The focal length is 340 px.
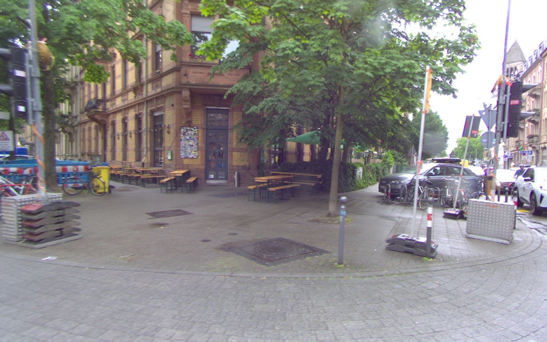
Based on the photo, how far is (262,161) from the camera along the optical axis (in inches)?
662

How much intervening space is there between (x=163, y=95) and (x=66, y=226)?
11594 millimetres

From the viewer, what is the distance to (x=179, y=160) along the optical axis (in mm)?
16080

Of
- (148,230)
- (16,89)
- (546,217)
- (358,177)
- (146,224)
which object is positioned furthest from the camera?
(358,177)

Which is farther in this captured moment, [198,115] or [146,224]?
[198,115]

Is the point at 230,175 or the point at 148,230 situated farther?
the point at 230,175

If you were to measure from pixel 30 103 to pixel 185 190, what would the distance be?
26.8ft

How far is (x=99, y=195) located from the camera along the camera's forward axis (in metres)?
12.4

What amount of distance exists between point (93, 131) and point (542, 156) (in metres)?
50.7

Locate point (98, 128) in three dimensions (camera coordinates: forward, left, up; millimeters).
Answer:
(26993, 13570, 3188)

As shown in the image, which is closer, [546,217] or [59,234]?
[59,234]

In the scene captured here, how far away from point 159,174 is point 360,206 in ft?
32.5

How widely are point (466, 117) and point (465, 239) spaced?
451 cm

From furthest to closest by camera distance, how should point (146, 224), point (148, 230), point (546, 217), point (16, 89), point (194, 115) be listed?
point (194, 115)
point (546, 217)
point (146, 224)
point (148, 230)
point (16, 89)

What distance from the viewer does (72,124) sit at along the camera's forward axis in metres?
34.9

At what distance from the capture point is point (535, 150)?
147 feet

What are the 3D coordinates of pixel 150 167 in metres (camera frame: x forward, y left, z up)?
(16.40, 5.87, 0.16)

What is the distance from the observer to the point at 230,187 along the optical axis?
15225 millimetres

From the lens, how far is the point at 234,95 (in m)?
13.1

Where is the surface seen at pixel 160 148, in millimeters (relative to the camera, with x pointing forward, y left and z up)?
(17999, 5916, 1127)

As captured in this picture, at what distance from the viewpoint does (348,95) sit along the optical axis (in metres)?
7.77

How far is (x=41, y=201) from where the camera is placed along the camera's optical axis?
6.12 meters

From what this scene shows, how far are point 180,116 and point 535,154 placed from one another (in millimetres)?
49391
